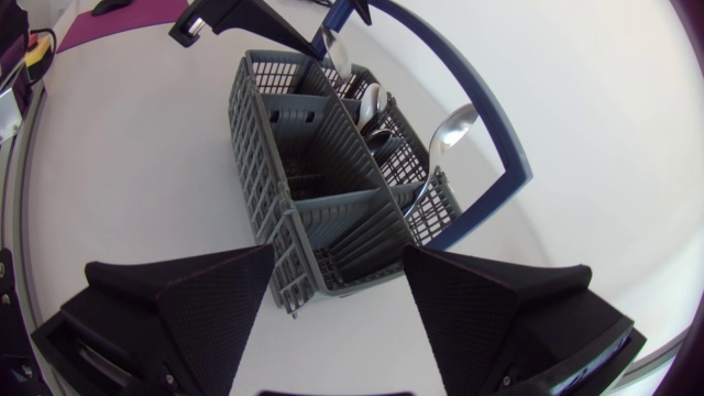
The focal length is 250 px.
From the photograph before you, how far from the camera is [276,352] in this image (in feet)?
0.59

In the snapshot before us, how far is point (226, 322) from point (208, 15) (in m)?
0.17

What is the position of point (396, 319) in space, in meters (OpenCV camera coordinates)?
(0.062, 0.151, 0.249)

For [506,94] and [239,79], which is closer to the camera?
[239,79]

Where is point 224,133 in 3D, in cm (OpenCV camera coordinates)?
(-14.5, -6.4, 28.2)

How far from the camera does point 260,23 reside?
0.417 feet

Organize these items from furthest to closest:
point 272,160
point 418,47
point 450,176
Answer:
point 418,47
point 450,176
point 272,160

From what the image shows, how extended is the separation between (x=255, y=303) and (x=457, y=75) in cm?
14.2

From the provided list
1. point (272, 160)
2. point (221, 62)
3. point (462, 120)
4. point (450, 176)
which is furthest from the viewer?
point (450, 176)

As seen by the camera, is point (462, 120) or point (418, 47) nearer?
point (462, 120)

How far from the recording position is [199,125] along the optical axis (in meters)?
0.27

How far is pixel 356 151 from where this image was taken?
207 mm

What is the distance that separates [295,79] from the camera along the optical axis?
24.9 centimetres

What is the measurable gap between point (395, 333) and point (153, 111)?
39.9cm

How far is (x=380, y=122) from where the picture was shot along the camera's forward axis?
0.26 m

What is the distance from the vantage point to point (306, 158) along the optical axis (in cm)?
26.6

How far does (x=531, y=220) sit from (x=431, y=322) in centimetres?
68.9

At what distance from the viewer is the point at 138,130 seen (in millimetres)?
223

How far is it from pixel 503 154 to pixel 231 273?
120 mm

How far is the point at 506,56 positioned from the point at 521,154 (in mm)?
605

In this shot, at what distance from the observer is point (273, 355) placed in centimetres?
17.8

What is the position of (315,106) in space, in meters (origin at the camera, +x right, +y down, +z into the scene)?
(-0.025, -0.074, 0.226)

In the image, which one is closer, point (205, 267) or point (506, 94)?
point (205, 267)
